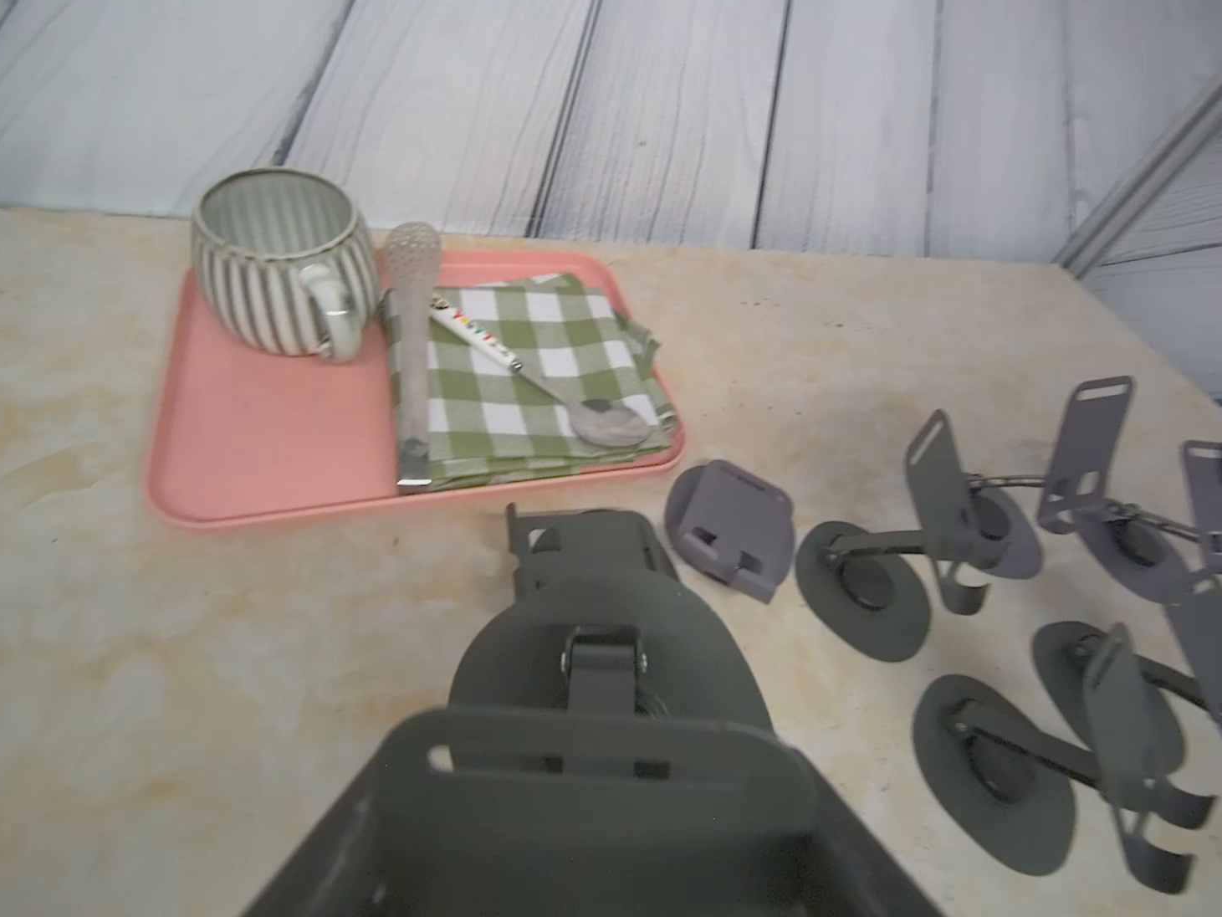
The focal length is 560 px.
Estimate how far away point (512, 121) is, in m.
0.46
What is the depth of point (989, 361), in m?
0.53
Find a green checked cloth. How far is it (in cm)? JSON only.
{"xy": [499, 430], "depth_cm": 33.1}
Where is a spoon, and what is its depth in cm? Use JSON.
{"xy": [605, 423], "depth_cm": 34.7}
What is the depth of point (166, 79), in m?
0.39
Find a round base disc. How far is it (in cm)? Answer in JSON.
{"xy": [884, 632], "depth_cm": 32.0}
